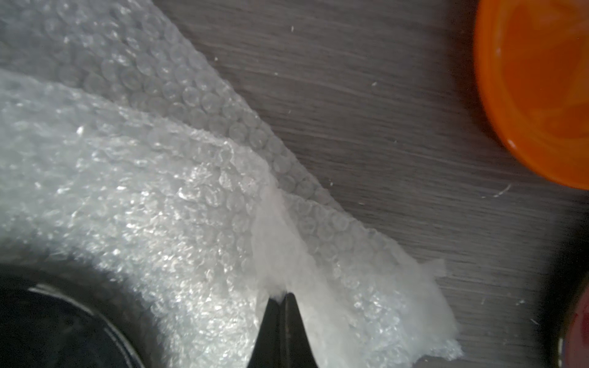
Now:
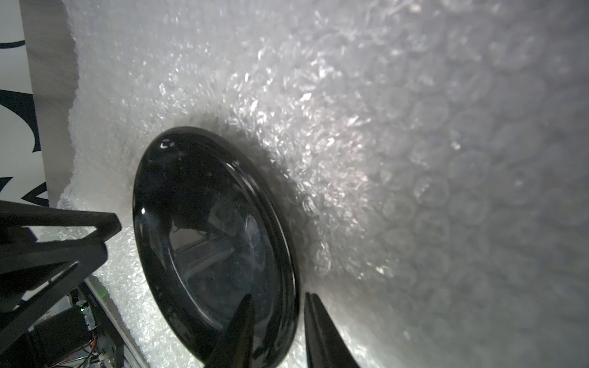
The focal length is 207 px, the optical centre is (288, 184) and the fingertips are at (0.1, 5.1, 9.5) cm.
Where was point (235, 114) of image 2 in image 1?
[58, 243]
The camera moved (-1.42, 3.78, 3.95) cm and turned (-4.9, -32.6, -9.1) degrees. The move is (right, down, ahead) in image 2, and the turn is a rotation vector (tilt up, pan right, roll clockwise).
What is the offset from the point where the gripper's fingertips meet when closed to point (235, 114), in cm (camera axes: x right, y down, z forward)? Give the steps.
Match in image 1: (58, 243)
Lens distortion: small, but non-square pixels can throw off triangulation
Depth by eye ≈ 11.7 cm
Right of the camera ≈ -3.0 cm
Down from the camera ≈ -3.7 cm
From the fingertips = (right, down, depth) − fingertips = (-3.0, -3.7, 11.7) − (0.1, 5.1, 9.5) = (-3.1, -8.8, 2.2) cm
Between the fingers? no
